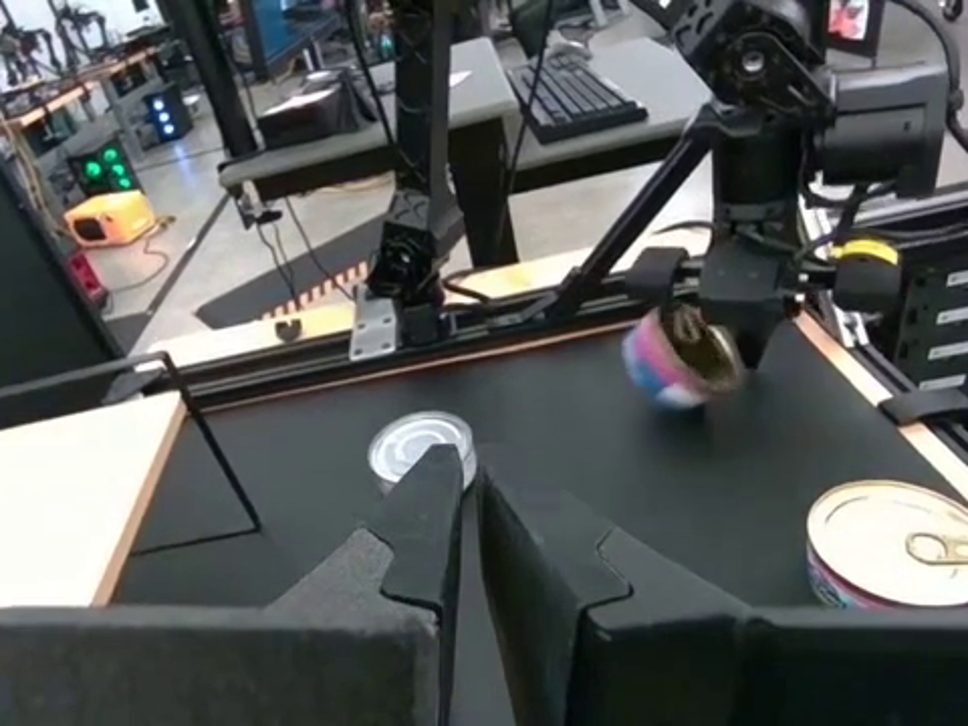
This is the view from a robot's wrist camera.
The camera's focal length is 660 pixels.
Operator: My fingers vs the tin located at (904, 551): how far apart, left to right? Answer in mm.
Robot: For the tin located at (904, 551): 269 mm to the right.
Operator: How far does the hand need to go straight ahead to be even with the tin located at (904, 551)? Answer in mm.
Robot: Looks like 211 mm.
Operator: camera view, up or down, to get the fingers pointed at the tin located at (904, 551)
Robot: Down.
